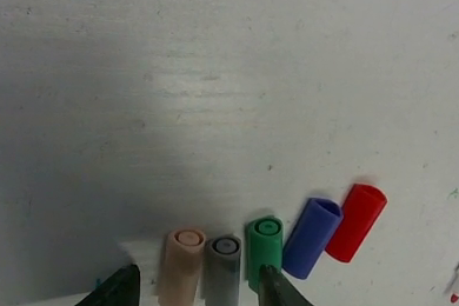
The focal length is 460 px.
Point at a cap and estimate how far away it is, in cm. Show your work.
Location: (365, 203)
Edges: (331, 256), (374, 187)
Apparent span = √((374 − 331)² + (256 − 187)²) = 81 px
Actual span ≈ 3.1 cm
Depth = focal length × actual span / apparent span = 460 × 3.1 / 81 = 17.6 cm
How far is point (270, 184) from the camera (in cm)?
15.4
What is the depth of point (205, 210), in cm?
14.8
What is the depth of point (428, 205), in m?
0.203
